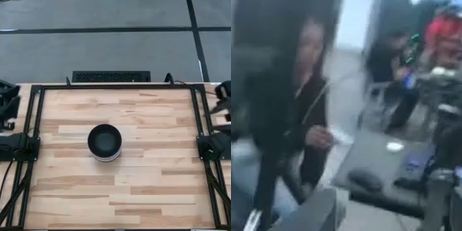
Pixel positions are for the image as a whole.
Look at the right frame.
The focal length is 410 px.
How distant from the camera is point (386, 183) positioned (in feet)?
4.024

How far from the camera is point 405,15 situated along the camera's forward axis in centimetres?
376.7

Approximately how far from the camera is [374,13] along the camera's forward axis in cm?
386.7

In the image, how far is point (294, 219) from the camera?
0.277 ft

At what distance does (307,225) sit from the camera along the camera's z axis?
0.273 ft

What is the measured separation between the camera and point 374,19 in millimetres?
3845
